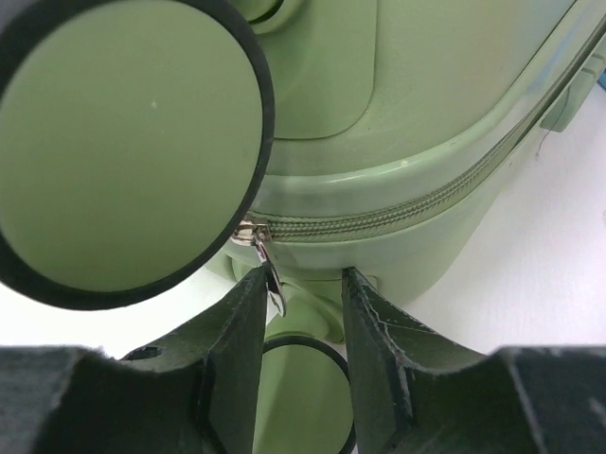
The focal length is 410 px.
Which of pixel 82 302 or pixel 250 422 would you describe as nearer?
pixel 82 302

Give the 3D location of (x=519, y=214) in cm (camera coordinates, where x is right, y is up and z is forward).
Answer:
(14.4, 0.9, 26.9)

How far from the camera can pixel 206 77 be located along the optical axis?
69 millimetres

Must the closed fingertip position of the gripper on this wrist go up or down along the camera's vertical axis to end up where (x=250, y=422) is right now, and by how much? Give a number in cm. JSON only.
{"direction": "down", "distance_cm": 3.8}

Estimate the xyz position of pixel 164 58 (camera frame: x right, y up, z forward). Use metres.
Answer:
(-0.021, 0.025, 0.061)

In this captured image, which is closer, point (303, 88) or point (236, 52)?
point (236, 52)

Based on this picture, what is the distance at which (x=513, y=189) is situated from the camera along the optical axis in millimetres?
283

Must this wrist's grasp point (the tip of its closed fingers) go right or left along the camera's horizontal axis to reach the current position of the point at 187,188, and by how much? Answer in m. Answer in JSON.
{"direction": "left", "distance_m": 0.021}

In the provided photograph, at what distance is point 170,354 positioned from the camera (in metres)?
0.071

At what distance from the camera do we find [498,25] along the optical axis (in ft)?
0.351

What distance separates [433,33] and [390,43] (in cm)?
1.1

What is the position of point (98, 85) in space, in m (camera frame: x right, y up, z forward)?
(-0.028, 0.019, 0.055)

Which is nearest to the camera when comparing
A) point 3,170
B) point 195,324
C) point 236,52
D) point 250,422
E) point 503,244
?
point 3,170

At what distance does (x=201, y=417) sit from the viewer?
0.064 m

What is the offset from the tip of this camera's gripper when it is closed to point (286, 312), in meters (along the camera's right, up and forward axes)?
(-0.008, -0.021, 0.036)

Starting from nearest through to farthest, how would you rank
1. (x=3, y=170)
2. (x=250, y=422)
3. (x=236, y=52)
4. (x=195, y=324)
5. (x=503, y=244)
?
(x=3, y=170) → (x=236, y=52) → (x=195, y=324) → (x=250, y=422) → (x=503, y=244)

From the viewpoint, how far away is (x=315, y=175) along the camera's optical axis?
4.55 inches

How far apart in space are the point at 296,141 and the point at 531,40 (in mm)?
81

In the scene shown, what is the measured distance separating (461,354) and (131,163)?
2.54 inches

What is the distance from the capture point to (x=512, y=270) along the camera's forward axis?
24.3 centimetres

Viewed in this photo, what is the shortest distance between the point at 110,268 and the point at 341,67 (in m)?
0.066

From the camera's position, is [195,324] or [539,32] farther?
[539,32]

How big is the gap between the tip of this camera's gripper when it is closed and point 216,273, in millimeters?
127

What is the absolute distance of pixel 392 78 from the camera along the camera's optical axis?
0.326ft

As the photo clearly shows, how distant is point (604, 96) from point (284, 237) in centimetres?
35.0

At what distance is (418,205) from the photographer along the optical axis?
12.8 centimetres

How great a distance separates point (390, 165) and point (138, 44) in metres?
0.075
